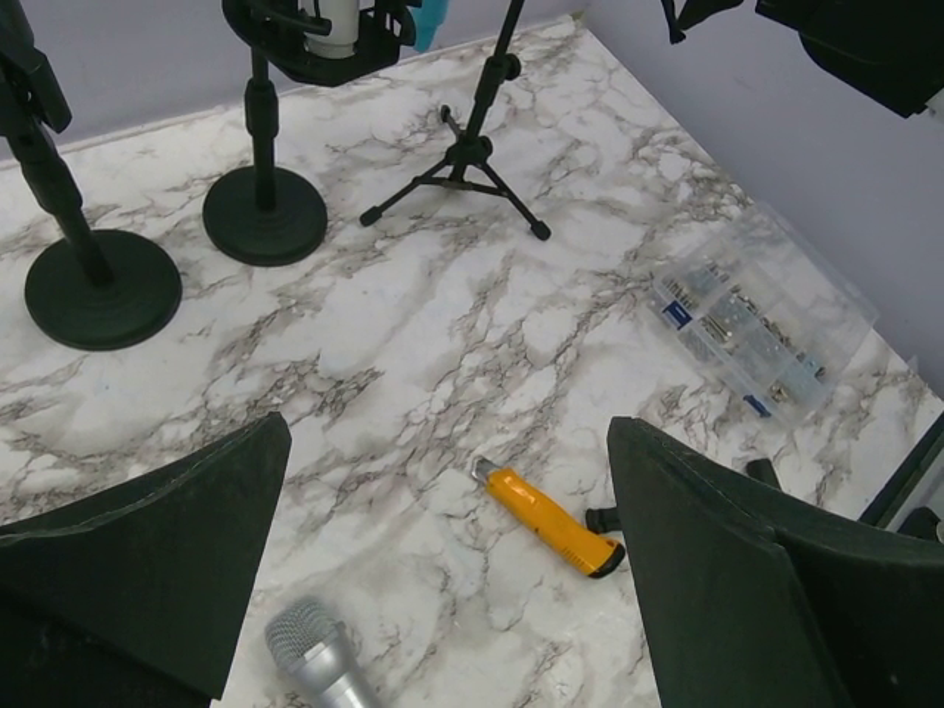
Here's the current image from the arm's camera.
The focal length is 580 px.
### Is nudging the microphone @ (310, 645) to the left in the camera frame the way to close the gap between it and the gripper?
A) no
B) yes
A)

### Scanning the photo from its left edge to its right, does the centre come before or after the microphone?
A) after
B) before
A)

